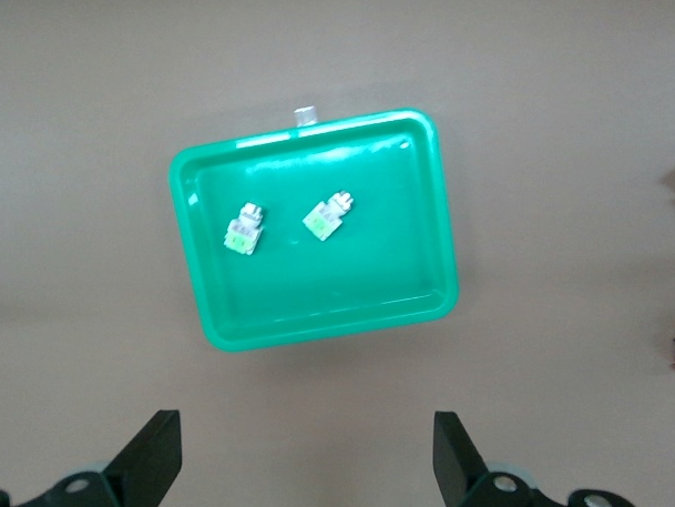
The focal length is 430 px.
[INFO] depth of the spot at pixel (604,71) (metres): 0.518
[INFO] camera-to-spot at pixel (419,439) distance (metres): 0.614
[INFO] depth to the spot at pixel (376,353) (metres): 0.591
[INFO] measured depth of the spot at pixel (188,391) (metres): 0.606
